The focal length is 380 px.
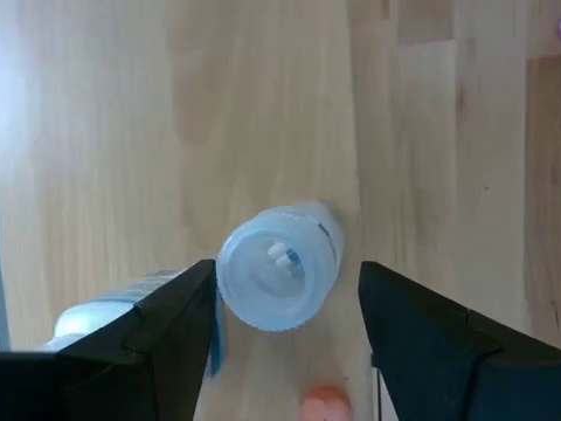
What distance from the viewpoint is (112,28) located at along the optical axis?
0.17m

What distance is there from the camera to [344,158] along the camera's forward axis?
153 mm

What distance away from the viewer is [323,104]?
15.3 cm

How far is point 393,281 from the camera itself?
0.299 feet

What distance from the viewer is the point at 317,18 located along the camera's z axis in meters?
0.15

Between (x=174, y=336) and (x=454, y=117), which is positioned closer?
(x=174, y=336)

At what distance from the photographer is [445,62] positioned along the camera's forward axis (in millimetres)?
277

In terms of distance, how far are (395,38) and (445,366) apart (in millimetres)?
272

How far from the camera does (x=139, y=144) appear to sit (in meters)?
0.17

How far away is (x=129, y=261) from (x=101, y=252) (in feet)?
0.05

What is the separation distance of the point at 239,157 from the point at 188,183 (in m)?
0.03

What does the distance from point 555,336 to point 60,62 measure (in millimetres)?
356

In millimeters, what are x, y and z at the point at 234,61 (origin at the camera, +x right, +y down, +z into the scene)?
(-20, -63, 160)

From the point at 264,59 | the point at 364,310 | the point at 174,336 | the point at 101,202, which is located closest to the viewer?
the point at 174,336

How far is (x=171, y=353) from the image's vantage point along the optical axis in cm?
6.5

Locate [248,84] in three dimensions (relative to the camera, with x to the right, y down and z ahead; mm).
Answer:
(-14, -53, 160)

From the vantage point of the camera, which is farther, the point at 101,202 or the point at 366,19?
the point at 366,19

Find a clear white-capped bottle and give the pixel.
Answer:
(277,268)
